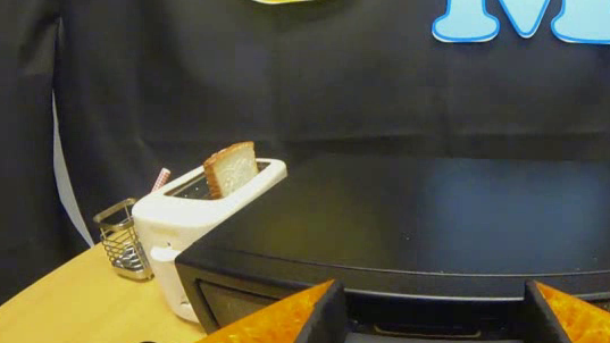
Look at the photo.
does the white pop-up toaster near (197, 217) exceed 10 centimetres in distance from the camera
Yes or no?
=> Yes
Relative to the camera, is the black toaster oven near (458, 223) farther off than the spot at pixel (333, 128)? Yes or no?
=> No
Of the spot at pixel (127, 178) and the spot at pixel (259, 66), which has the smaller depth?
=> The spot at pixel (259, 66)
Camera-to-spot at pixel (434, 122) range? I need it in cm.
=> Approximately 56.9 centimetres
Camera-to-spot at pixel (264, 78) range? I need it in cm.
=> Approximately 64.4 centimetres
What's the z-distance of the spot at pixel (583, 187) from the camera? I need it in cm.
=> Approximately 21.8 centimetres
